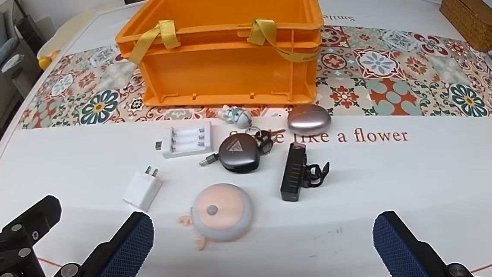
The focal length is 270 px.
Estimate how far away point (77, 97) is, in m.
0.478
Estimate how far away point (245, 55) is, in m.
0.356
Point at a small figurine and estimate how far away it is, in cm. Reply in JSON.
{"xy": [235, 114], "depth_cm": 38.3}
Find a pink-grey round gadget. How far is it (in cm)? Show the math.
Position in the image: (223, 212)
Endpoints: (197, 231), (248, 194)
Size in the image = sqrt((248 - 197)^2 + (231 - 194)^2) = 63 px
Physical size: about 7.2 cm
Depth = focal length * physical size / size in the image = 270 * 7.2 / 63 = 30.9 cm
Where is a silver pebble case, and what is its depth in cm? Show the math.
Position in the image: (309, 119)
Endpoints: (287, 122), (330, 118)
Size in the image = sqrt((330 - 287)^2 + (122 - 118)^2) = 43 px
Physical size: about 6.2 cm
Depth = focal length * physical size / size in the image = 270 * 6.2 / 43 = 38.9 cm
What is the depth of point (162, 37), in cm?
31.1
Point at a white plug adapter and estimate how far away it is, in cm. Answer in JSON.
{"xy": [142, 184], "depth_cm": 32.0}
